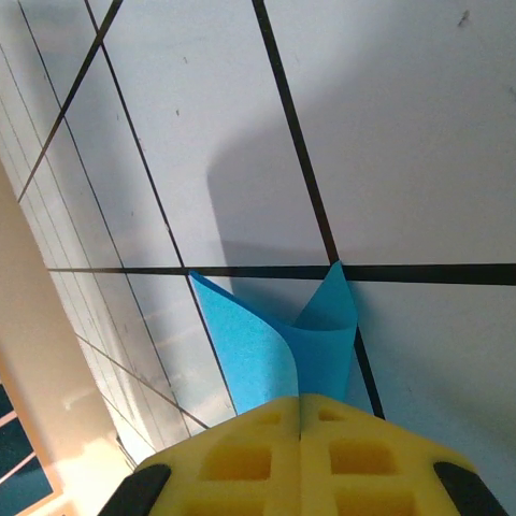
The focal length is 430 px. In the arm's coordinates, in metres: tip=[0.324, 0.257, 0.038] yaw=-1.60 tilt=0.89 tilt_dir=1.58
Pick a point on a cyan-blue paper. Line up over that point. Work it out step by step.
Cyan-blue paper: at (273, 359)
Spot straight below the gripper: (377, 366)
Error right in the image ≈ -0.016 m
Error up in the image ≈ 0.003 m
Image right, in the arm's axes = (cos(yaw), sin(yaw)) = (cos(-1.60), sin(-1.60)) = (-0.029, -1.000)
Image up, in the arm's axes = (-sin(yaw), cos(yaw)) = (1.000, -0.029)
Move = error right × image right + error up × image up = -0.016 × (-0.029, -1.000) + 0.003 × (1.000, -0.029) = (0.003, 0.016) m
Target = tip + move = (0.324, 0.257) + (0.003, 0.016) = (0.327, 0.273) m
Length of the move = √(0.003² + 0.016²) = 0.016 m
Lined up before the move (within 0.02 m)? 0.016 < 0.02, so yes
